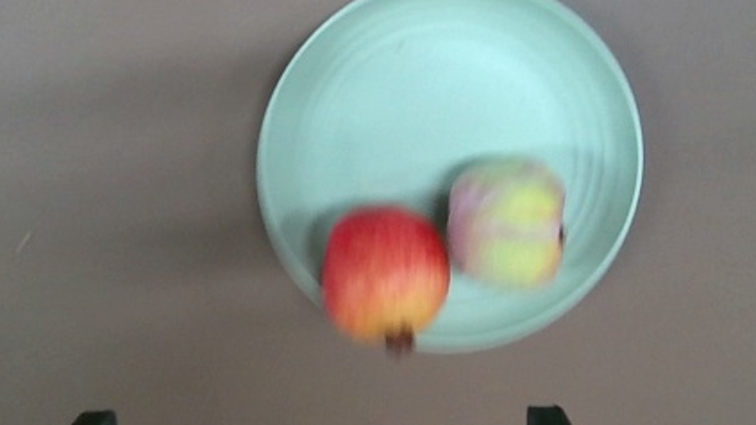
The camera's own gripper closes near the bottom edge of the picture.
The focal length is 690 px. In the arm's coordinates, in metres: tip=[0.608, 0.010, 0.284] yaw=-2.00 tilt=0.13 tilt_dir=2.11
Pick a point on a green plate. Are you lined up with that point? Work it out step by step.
Green plate: at (449, 68)
Where the gripper would land: (379, 167)
Gap right in the picture ≈ 0.043 m
Gap up in the picture ≈ 0.060 m
Picture right, in the arm's axes = (cos(yaw), sin(yaw)) = (cos(-2.00), sin(-2.00)) = (-0.416, -0.909)
Picture up, in the arm's axes = (-sin(yaw), cos(yaw)) = (0.909, -0.416)
Move = gap right × picture right + gap up × picture up = 0.043 × (-0.416, -0.909) + 0.060 × (0.909, -0.416) = (0.037, -0.064) m
Target = tip + move = (0.608, 0.010) + (0.037, -0.064) = (0.645, -0.054) m
Distance to move = √(0.037² + (-0.064)²) = 0.074 m
Lined up (within 0.02 m)? 0.074 ≥ 0.02, so no
